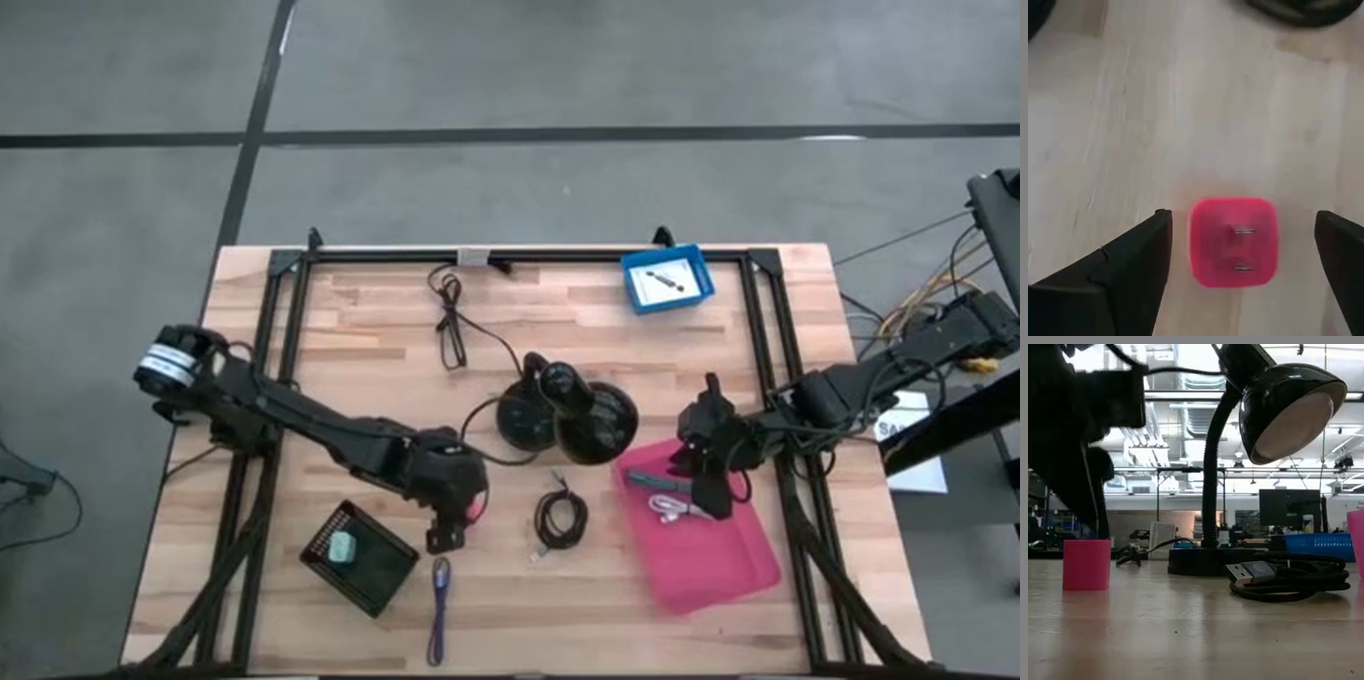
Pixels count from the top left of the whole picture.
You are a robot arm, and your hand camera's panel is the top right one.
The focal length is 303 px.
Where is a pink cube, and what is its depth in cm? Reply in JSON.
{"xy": [1234, 240], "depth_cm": 11.2}
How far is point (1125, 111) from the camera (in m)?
0.146
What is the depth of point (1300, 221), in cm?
15.4
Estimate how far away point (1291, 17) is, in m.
0.153
